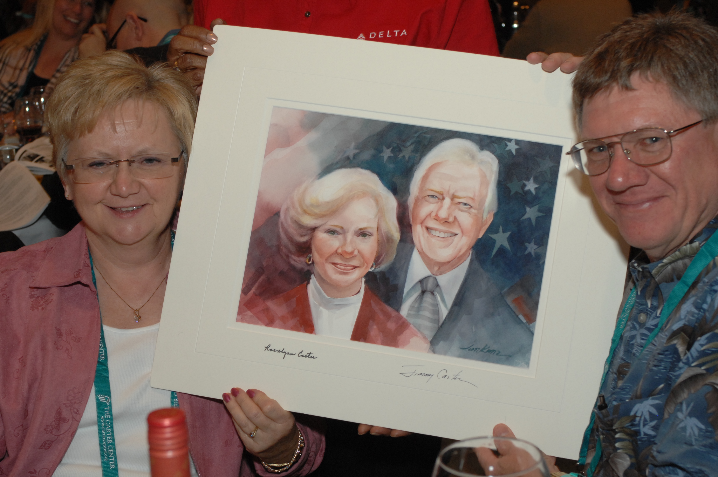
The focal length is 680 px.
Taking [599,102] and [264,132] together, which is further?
[264,132]

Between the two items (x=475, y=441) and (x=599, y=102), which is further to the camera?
(x=599, y=102)

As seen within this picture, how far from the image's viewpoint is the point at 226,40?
5.85 feet

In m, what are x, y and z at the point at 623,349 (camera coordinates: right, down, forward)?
(0.58, 0.25, 1.48)

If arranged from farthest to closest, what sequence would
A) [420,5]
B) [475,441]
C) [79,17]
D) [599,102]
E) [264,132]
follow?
1. [79,17]
2. [420,5]
3. [264,132]
4. [599,102]
5. [475,441]

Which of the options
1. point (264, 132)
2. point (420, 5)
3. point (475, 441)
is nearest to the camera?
point (475, 441)

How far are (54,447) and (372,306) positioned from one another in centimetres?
92

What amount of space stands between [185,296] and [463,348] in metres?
0.70

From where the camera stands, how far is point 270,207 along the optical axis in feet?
5.64

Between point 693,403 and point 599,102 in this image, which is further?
point 599,102

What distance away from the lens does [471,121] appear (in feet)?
5.37

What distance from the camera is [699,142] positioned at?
136cm

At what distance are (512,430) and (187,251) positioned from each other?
0.90 metres

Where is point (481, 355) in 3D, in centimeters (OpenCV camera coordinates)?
(29, 28, 160)

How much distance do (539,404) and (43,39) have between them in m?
5.40

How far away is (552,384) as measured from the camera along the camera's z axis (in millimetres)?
1555

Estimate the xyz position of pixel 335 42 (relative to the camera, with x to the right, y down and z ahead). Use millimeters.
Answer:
(-57, -484, 1697)

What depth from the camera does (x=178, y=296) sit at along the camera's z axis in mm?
1722

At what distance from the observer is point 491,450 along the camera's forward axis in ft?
3.31

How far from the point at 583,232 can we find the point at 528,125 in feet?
0.94

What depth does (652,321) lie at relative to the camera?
145cm

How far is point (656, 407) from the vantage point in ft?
4.29

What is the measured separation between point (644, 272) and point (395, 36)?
1.21m
